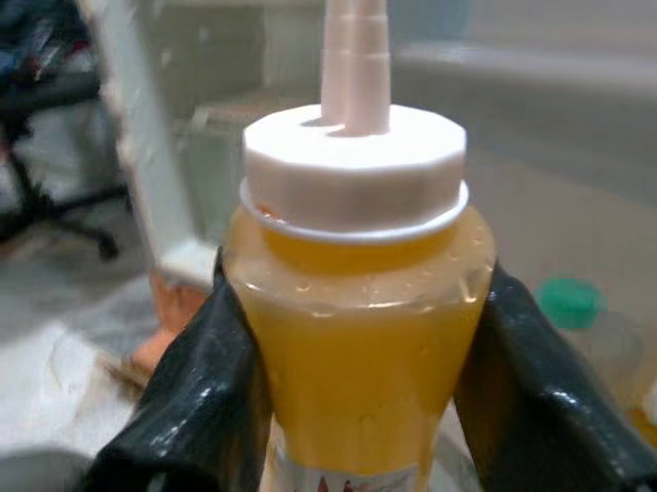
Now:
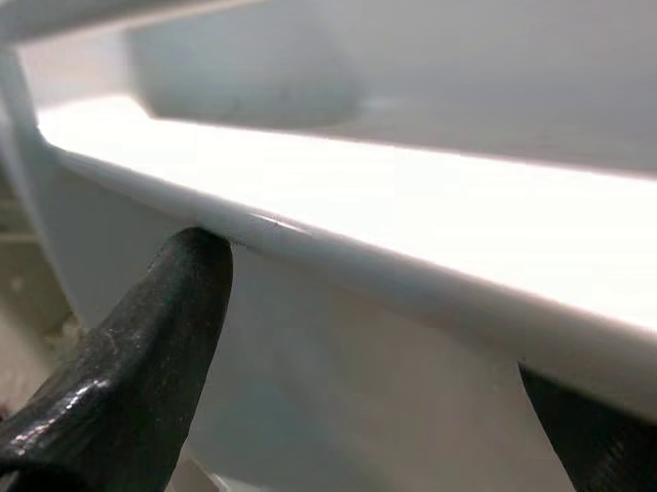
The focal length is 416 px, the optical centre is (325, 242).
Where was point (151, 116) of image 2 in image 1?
out of view
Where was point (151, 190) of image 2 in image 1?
out of view
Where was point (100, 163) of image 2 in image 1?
out of view
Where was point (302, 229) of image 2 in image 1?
out of view
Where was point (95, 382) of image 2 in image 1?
on the gripper
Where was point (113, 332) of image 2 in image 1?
on the gripper
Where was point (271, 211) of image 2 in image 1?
out of view
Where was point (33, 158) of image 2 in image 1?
out of view
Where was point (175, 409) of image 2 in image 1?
on the gripper
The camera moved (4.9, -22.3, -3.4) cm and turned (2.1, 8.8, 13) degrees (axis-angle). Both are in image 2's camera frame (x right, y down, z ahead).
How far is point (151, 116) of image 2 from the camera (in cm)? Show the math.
Match in image 1: out of view, so can't triangulate
Estimated depth: about 15.3 cm
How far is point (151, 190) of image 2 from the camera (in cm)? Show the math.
Match in image 1: out of view, so can't triangulate
Estimated depth: about 8.7 cm
